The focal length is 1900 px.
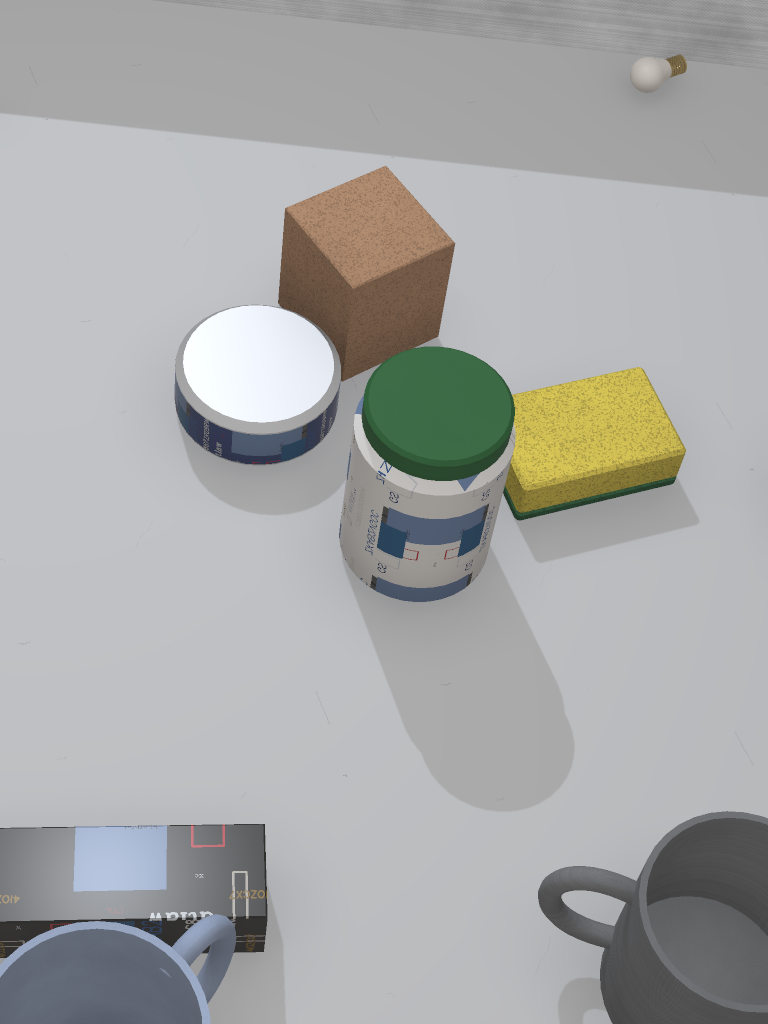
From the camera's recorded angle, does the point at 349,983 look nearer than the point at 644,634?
Yes

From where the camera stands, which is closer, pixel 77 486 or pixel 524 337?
pixel 77 486

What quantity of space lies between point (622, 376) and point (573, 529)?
0.288 ft

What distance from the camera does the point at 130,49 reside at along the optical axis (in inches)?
45.04

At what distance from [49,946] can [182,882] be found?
0.329ft

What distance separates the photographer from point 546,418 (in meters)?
0.97

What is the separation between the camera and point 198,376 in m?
0.96

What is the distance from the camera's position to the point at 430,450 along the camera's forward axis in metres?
0.85

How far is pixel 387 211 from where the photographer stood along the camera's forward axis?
3.225 feet

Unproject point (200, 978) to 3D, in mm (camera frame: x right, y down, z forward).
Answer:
(-75, 191, 779)

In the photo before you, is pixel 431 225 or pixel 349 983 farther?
pixel 431 225

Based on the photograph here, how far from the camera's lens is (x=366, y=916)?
84.1 cm

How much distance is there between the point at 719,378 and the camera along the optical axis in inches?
40.91

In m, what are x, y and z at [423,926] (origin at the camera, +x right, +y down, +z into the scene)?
(0.017, 0.183, 0.841)

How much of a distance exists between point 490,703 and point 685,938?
0.471ft

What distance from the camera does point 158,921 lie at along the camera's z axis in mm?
792

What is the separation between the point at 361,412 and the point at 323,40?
37.8 centimetres
